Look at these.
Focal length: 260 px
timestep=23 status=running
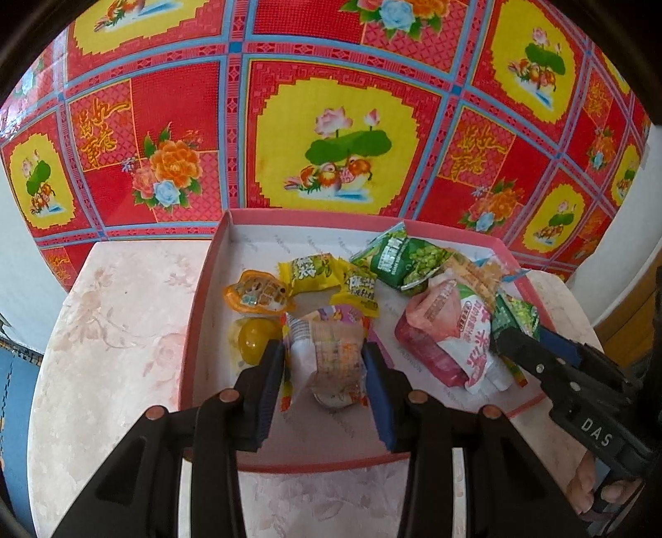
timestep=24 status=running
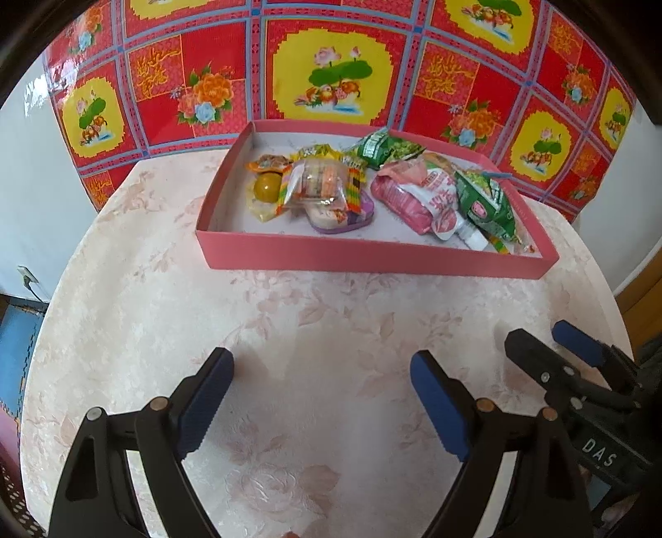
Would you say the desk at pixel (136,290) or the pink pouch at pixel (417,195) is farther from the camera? The pink pouch.
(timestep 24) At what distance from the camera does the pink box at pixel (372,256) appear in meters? Approximately 0.140 m.
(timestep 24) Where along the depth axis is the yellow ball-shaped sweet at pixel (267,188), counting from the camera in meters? Approximately 0.171 m.
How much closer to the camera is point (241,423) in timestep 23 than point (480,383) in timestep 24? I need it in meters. 0.053 m.
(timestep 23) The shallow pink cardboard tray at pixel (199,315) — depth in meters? Approximately 0.127 m.
